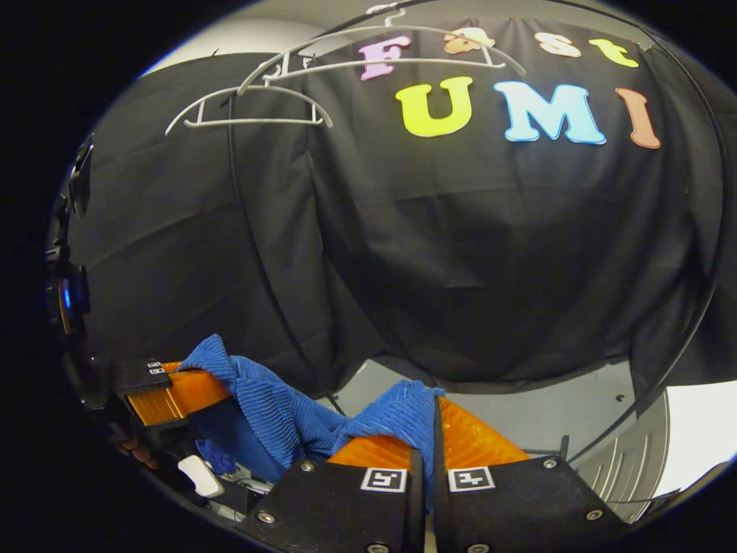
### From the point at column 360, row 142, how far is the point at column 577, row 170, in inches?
around 31.5 inches

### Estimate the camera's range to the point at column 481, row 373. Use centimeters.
around 95.3 centimeters

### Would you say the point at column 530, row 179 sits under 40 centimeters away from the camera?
no

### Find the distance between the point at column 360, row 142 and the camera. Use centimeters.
around 91.1 centimeters

